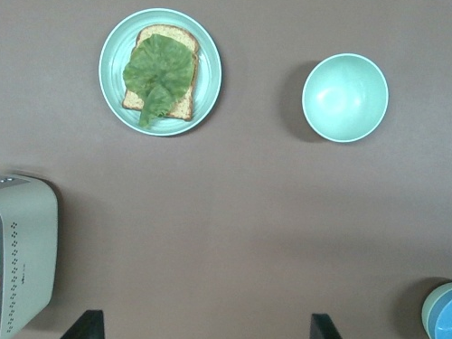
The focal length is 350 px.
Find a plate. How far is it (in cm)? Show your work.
Pixel: (115, 55)
Opposite edges: (160, 8), (160, 136)
Apparent span = 136 - 8 = 128 px
True span ≈ 20.1 cm
Depth = focal length * true span / apparent span = 350 * 20.1 / 128 = 55.0 cm
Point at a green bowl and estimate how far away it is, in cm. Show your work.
Pixel: (344, 100)
Opposite edges: (345, 53), (345, 142)
Apparent span = 142 - 53 = 89 px
True span ≈ 13.7 cm
Depth = focal length * true span / apparent span = 350 * 13.7 / 89 = 53.9 cm
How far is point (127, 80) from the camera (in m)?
0.56
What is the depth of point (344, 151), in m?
0.61
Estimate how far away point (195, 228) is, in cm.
63.5
